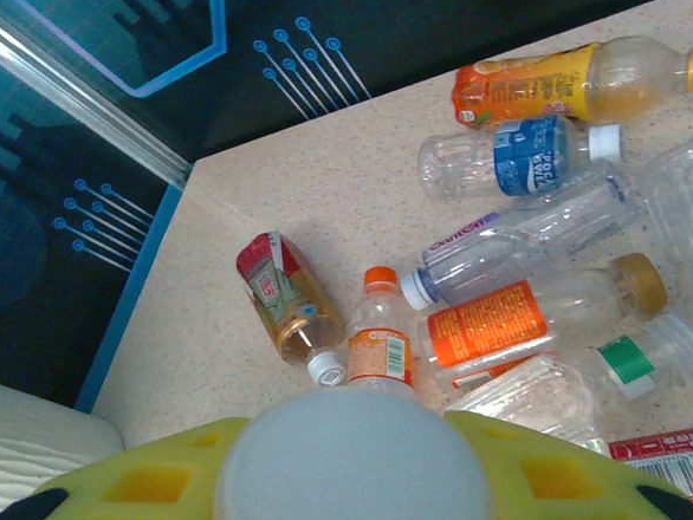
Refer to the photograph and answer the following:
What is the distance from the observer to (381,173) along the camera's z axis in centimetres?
53.9

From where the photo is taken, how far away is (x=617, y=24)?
450 mm

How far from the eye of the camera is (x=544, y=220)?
347 millimetres

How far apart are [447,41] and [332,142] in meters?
0.187

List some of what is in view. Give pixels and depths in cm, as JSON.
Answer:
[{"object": "white-capped bottle", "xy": [289, 299], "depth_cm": 43.2}, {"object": "orange juice bottle", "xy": [551, 84], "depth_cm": 39.0}, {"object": "orange-capped small bottle", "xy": [380, 344], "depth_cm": 36.0}]

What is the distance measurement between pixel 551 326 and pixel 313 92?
0.484 m

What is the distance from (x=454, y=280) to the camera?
1.206 ft

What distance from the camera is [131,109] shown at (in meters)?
0.767

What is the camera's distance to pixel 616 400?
10.50 inches

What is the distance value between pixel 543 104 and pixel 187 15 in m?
0.449

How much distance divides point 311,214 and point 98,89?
0.449 metres

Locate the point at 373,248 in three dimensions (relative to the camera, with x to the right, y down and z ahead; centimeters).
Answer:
(2.8, -1.2, 48.9)

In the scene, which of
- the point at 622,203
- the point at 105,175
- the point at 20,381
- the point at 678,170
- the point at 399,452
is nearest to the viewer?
the point at 399,452

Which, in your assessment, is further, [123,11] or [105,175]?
[105,175]

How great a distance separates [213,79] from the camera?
67.1 cm

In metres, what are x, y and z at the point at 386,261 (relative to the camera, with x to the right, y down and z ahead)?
(0.040, 0.002, 0.472)

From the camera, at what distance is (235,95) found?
689 mm

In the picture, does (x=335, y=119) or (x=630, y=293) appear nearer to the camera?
(x=630, y=293)
